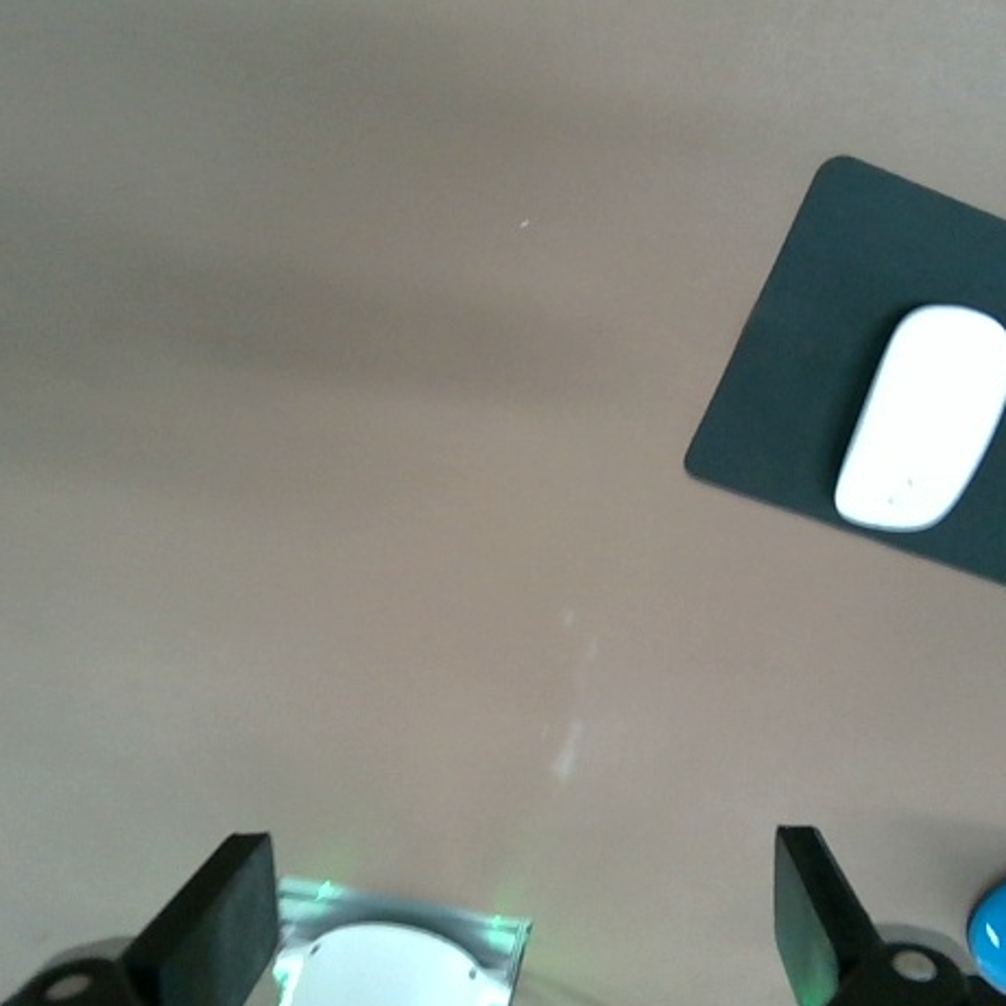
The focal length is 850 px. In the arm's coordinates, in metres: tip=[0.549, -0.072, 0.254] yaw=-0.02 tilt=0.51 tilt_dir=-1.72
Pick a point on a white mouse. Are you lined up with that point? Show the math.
White mouse: at (928, 422)
Spot straight below the gripper: (599, 330)
Offset right in the image ~ 0.150 m
Offset up in the image ~ -0.033 m
Image right, in the arm's axes = (cos(yaw), sin(yaw)) = (cos(-0.02), sin(-0.02)) = (1.000, -0.020)
Image up, in the arm's axes = (-sin(yaw), cos(yaw)) = (0.020, 1.000)
Move = offset right * image right + offset up * image up = 0.150 * (1.000, -0.020) + (-0.033) * (0.020, 1.000) = (0.149, -0.036) m
New position = tip + move = (0.549, -0.072) + (0.149, -0.036) = (0.698, -0.108) m
Distance to move = sqrt(0.149**2 + (-0.036)**2) = 0.153 m
Lined up (within 0.02 m)? 0.153 >= 0.02, so no
